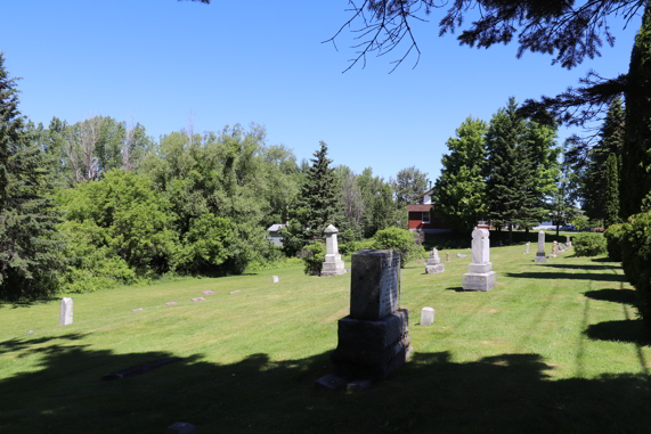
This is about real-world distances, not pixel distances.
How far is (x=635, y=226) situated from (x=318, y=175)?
37.0 meters

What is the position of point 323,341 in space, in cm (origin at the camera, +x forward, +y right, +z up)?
(899, -4, -251)

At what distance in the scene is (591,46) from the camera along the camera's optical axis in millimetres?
5928

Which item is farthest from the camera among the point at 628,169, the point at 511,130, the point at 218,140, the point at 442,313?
the point at 511,130

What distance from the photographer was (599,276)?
53.3 feet

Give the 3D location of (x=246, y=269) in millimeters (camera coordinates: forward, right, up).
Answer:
(38951, -6889, -4596)

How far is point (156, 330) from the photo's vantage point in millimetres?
12228

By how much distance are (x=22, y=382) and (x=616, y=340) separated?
35.0 ft

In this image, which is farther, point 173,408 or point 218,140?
point 218,140

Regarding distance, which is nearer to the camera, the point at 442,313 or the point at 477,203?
the point at 442,313

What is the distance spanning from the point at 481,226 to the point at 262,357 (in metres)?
44.5

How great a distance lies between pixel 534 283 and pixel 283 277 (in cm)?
1732

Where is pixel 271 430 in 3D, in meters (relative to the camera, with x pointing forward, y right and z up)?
(4.76, -0.57, -2.28)

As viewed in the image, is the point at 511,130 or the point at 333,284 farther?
the point at 511,130

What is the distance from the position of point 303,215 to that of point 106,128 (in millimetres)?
36165

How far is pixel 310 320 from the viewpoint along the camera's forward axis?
1119cm

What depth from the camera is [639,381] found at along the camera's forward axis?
5771 mm

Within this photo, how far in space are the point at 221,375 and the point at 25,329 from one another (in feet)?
38.0

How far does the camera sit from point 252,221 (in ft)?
123

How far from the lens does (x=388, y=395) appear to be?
5.67 metres

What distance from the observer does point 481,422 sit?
470 centimetres

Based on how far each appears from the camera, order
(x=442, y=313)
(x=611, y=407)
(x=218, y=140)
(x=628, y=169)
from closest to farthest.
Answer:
(x=611, y=407), (x=442, y=313), (x=628, y=169), (x=218, y=140)

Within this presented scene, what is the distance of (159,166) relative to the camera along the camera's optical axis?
117ft
